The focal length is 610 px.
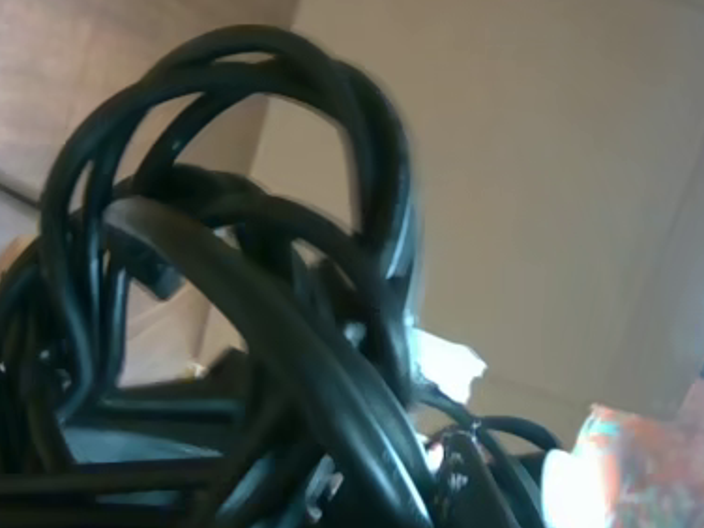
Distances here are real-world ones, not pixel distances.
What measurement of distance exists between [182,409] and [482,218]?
0.784m

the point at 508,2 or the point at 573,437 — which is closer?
the point at 508,2

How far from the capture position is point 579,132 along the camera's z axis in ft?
2.844

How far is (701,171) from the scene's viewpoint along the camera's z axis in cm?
84.8

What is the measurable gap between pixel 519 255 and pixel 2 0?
73.1cm

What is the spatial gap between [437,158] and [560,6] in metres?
0.281

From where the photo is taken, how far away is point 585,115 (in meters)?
0.859

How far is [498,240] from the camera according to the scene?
92.8 cm

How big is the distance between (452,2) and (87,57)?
1.799ft

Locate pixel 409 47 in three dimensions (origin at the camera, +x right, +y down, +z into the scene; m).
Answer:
(0.086, -0.320, 0.883)

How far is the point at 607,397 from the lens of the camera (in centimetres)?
96.3

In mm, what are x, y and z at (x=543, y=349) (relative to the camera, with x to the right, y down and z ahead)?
(313, 138, 961)

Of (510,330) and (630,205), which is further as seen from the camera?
(510,330)

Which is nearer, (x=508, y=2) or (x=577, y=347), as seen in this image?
(x=508, y=2)

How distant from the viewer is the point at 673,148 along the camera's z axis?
848 millimetres

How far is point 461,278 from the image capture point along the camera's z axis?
0.953 meters

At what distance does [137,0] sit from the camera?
0.527 meters

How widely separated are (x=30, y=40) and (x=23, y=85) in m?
0.031

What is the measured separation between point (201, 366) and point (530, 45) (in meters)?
0.752

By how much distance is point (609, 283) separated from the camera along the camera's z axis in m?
0.914

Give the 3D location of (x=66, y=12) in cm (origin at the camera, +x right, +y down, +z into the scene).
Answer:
(-20.2, -18.1, 45.3)
